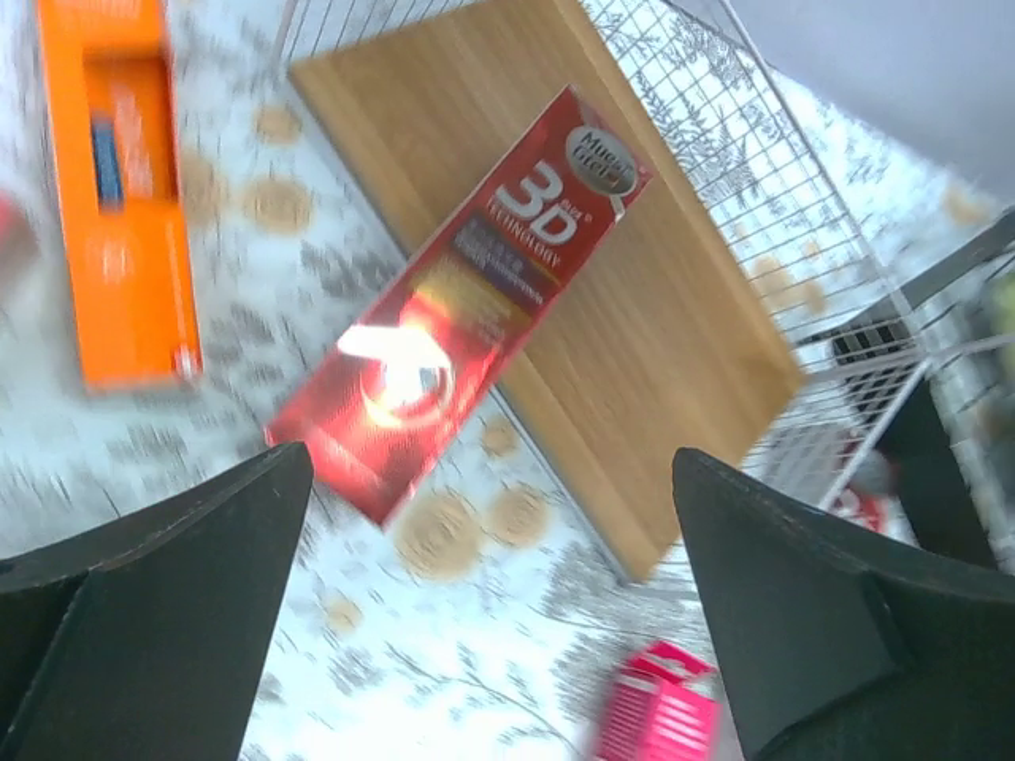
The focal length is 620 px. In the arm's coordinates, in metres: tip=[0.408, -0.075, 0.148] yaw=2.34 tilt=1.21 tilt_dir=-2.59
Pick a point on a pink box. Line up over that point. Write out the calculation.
Pink box: at (657, 720)
Where the gripper would land: (372, 492)
Error right in the image ≈ 0.137 m
Error up in the image ≈ -0.090 m
Image right, in the arm's axes = (cos(yaw), sin(yaw)) = (cos(2.34), sin(2.34)) = (-0.696, 0.718)
Image up, in the arm's axes = (-sin(yaw), cos(yaw)) = (-0.718, -0.696)
Move = error right × image right + error up × image up = 0.137 × (-0.696, 0.718) + (-0.090) × (-0.718, -0.696) = (-0.031, 0.161) m
New position = tip + move = (0.408, -0.075) + (-0.031, 0.161) = (0.377, 0.086) m
Length of the move = √((-0.031)² + 0.161²) = 0.164 m
Lined up before the move (within 0.02 m)? 0.164 ≥ 0.02, so no
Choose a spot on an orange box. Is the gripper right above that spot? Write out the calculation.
Orange box: at (107, 67)
Where the gripper would land: (372, 492)
Error right in the image ≈ -0.104 m
Error up in the image ≈ 0.144 m
Image right, in the arm's axes = (cos(yaw), sin(yaw)) = (cos(2.34), sin(2.34)) = (-0.696, 0.718)
Image up, in the arm's axes = (-sin(yaw), cos(yaw)) = (-0.718, -0.696)
Move = error right × image right + error up × image up = -0.104 × (-0.696, 0.718) + 0.144 × (-0.718, -0.696) = (-0.031, -0.175) m
New position = tip + move = (0.408, -0.075) + (-0.031, -0.175) = (0.377, -0.250) m
Length of the move = √((-0.031)² + (-0.175)²) = 0.178 m
Lined up (within 0.02 m)? 0.178 ≥ 0.02, so no
